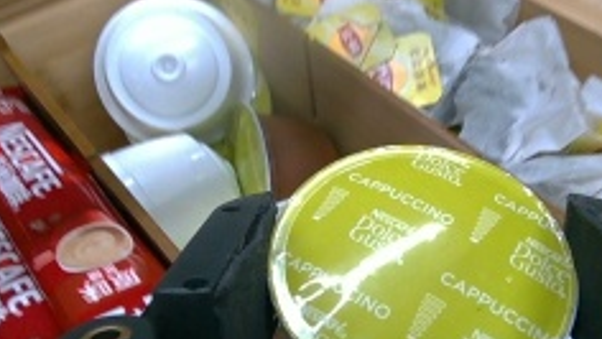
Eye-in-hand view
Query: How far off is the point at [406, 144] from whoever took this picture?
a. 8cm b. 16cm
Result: b. 16cm
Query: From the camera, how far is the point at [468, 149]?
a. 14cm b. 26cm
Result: a. 14cm
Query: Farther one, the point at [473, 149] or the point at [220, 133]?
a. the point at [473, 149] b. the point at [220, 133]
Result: b. the point at [220, 133]
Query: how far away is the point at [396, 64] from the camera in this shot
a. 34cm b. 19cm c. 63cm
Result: b. 19cm
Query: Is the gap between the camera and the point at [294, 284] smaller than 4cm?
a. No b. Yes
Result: a. No
